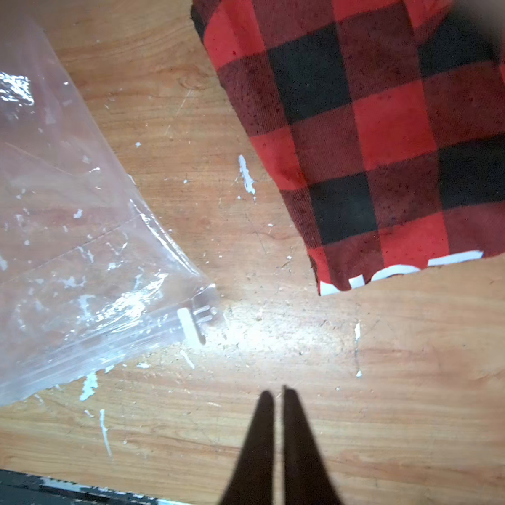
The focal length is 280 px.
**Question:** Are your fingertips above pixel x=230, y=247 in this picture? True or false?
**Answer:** False.

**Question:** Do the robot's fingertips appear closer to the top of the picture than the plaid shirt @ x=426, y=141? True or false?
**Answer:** False.

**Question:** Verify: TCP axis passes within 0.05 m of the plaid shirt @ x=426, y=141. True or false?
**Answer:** false

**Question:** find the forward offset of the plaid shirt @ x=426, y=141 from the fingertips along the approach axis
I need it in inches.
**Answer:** 4.2 in forward.

